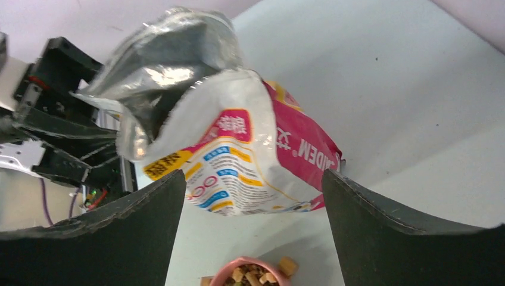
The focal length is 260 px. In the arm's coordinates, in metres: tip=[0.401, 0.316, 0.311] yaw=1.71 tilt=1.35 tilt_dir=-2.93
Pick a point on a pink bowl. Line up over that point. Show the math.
Pink bowl: at (237, 262)
Spot straight below the gripper: (315, 232)
Gap right in the picture ≈ -0.112 m
Gap up in the picture ≈ -0.043 m
Picture right, in the arm's axes = (cos(yaw), sin(yaw)) = (cos(1.71), sin(1.71)) = (-0.139, 0.990)
Picture up, in the arm's axes = (-sin(yaw), cos(yaw)) = (-0.990, -0.139)
Move = gap right × picture right + gap up × picture up = -0.112 × (-0.139, 0.990) + (-0.043) × (-0.990, -0.139) = (0.058, -0.105) m
Goal = tip + move = (0.401, 0.316) + (0.058, -0.105) = (0.459, 0.211) m
Length of the move = √(0.058² + (-0.105)²) = 0.120 m
Lined up already (within 0.02 m)? 0.120 ≥ 0.02, so no
